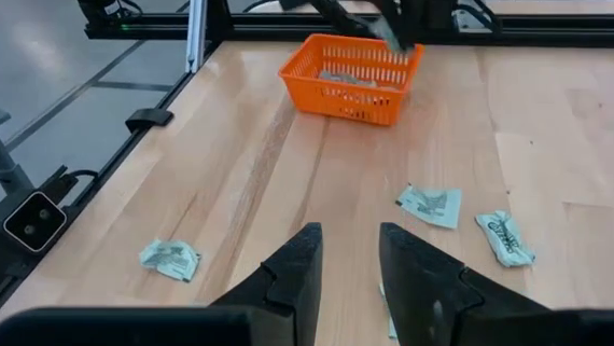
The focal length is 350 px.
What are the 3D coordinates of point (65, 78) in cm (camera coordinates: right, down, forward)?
(-162.8, -63.9, 239.2)

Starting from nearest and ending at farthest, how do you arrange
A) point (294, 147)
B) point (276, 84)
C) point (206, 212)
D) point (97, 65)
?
point (206, 212)
point (294, 147)
point (276, 84)
point (97, 65)

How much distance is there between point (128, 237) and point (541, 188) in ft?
1.293

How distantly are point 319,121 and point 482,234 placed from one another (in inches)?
8.83

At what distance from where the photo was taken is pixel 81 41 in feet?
9.225

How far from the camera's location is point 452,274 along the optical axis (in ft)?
0.230

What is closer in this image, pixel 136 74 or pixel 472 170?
pixel 472 170

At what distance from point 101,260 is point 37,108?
7.824 ft

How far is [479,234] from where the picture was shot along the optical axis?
0.974ft

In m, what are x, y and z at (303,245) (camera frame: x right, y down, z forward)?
(-0.001, 0.018, 0.087)

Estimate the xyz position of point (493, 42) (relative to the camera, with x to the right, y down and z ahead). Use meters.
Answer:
(0.283, -0.197, 0.520)

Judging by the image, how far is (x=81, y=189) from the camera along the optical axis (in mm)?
390

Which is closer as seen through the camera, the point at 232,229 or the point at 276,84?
the point at 232,229

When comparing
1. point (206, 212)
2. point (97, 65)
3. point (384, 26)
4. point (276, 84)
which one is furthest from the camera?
point (97, 65)

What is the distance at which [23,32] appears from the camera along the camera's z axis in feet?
9.943

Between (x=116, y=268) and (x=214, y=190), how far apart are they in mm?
113

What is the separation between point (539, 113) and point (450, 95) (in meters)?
0.102

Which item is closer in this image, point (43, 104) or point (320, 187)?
point (320, 187)

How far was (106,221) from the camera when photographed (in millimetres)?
349

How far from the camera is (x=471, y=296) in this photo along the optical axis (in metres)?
0.061

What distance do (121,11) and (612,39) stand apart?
0.814 m

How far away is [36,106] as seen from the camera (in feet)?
7.131

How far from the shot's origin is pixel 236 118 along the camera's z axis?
45.2cm
